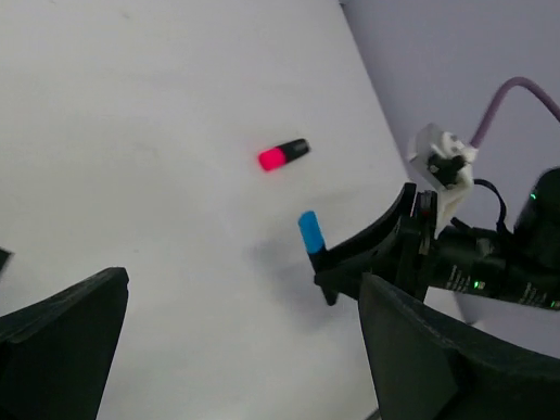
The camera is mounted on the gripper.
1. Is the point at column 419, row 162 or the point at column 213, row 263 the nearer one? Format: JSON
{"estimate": "point at column 419, row 162"}
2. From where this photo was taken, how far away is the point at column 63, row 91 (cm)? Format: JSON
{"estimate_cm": 40.1}
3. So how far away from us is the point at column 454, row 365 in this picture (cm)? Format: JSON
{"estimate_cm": 7.7}
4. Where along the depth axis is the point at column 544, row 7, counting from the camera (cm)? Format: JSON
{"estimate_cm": 71.1}
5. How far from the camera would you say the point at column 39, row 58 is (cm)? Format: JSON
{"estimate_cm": 39.5}
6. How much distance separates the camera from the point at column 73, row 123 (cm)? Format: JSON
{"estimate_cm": 39.7}
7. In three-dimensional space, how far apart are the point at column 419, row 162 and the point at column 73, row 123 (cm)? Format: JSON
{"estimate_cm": 31.2}
